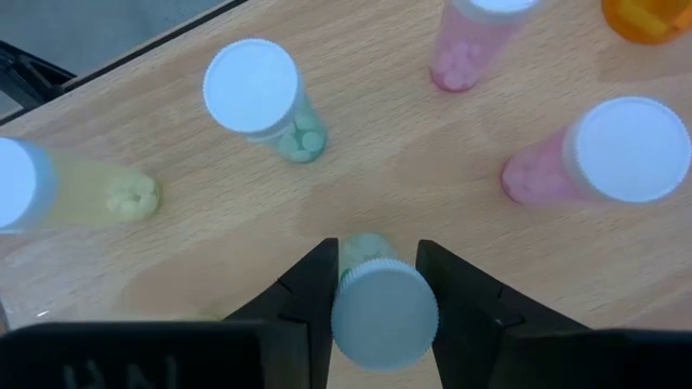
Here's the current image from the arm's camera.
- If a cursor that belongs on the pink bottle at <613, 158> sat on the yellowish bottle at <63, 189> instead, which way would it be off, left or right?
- Left.
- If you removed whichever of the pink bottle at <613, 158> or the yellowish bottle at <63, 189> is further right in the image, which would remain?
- The yellowish bottle.
